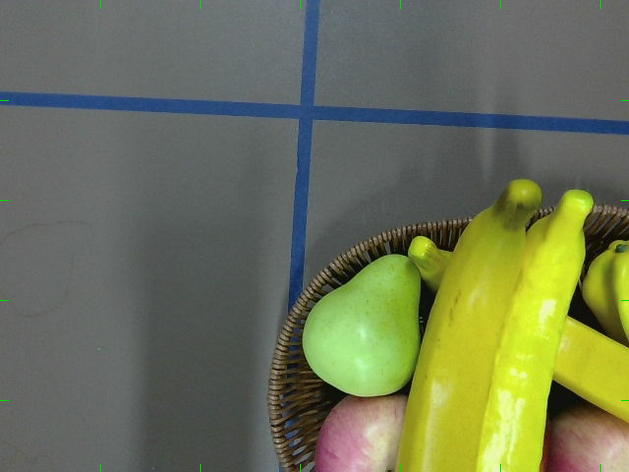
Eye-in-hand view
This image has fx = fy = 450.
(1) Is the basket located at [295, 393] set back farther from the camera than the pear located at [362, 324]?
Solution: Yes.
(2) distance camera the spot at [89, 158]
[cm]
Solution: 33.6
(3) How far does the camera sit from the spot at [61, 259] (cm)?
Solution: 33.8
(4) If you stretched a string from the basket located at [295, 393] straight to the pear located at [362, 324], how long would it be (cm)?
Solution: 8.7
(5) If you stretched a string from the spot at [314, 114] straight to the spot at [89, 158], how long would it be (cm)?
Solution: 16.9
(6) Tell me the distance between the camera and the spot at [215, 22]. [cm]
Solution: 33.3
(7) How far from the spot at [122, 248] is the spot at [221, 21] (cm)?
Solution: 18.3
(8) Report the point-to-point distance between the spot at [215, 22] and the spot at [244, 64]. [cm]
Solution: 3.8
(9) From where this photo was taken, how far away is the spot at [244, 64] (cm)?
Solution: 33.3
